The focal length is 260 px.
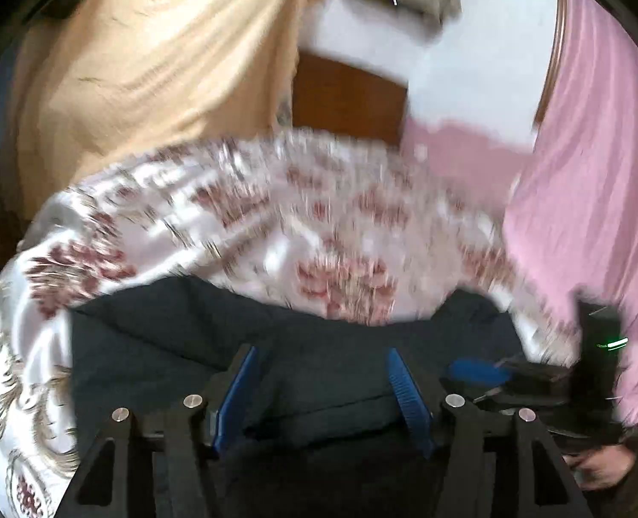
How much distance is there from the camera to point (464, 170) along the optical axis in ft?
3.575

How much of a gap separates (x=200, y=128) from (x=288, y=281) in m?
0.678

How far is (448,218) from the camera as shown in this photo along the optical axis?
28.42 inches

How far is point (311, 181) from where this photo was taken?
2.268 ft

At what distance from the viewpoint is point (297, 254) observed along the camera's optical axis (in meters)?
0.388

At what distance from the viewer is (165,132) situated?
63.6 cm

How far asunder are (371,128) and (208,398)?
62.45 inches

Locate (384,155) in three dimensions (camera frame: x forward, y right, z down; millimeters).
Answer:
(1247, 327, -534)

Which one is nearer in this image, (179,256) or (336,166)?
(179,256)

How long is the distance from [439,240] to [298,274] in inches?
15.29

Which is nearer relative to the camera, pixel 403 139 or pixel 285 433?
pixel 285 433

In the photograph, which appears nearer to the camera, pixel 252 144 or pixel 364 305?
pixel 364 305

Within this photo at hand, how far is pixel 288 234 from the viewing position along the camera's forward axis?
416 millimetres

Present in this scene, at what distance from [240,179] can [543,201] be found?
856mm

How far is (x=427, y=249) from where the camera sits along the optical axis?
51.6 cm

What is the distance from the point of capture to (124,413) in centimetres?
5.5

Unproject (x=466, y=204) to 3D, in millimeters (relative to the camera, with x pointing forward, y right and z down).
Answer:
(830, 525, -208)

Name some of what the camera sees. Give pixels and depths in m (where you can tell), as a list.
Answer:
- large black garment [165, 348]: 0.159 m
- pink curtain [592, 155]
